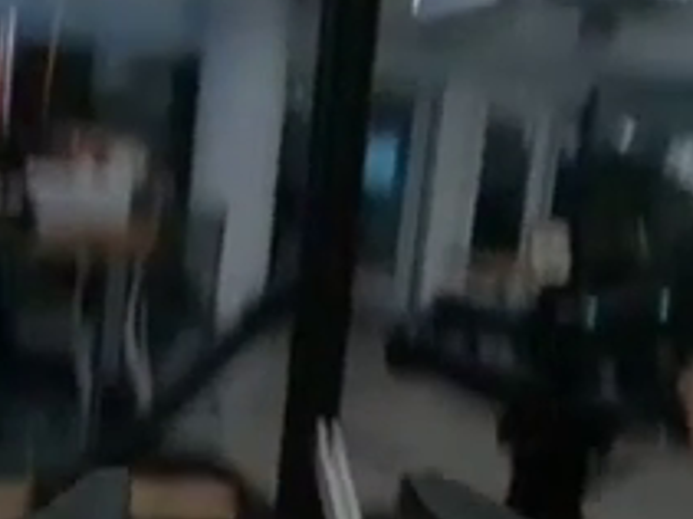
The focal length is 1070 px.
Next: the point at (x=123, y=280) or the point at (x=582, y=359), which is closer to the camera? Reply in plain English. Checking the point at (x=123, y=280) against the point at (x=582, y=359), the one with less depth is the point at (x=582, y=359).
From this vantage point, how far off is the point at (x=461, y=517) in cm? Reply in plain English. The estimated depth of the point at (x=461, y=517) from the camera is 9.3 cm.
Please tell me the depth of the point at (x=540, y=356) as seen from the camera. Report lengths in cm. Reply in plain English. The image puts the point at (x=540, y=356) at a depth of 95.7 cm.
